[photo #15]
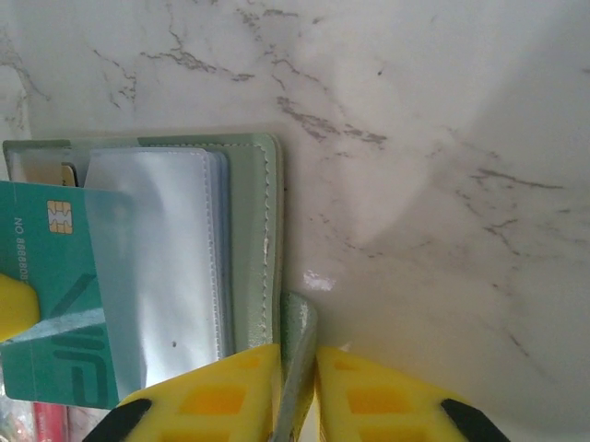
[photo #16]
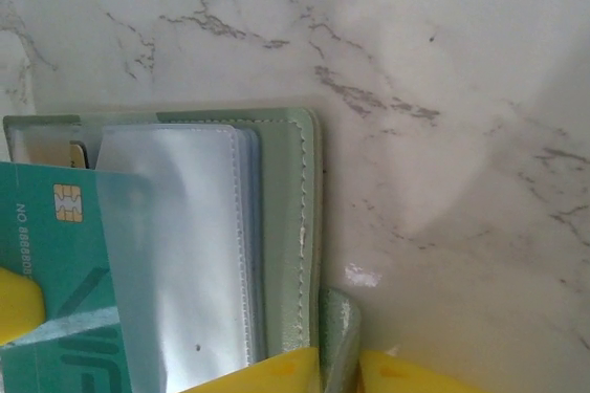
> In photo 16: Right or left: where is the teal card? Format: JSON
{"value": "left"}
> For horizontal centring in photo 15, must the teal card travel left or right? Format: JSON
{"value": "right"}
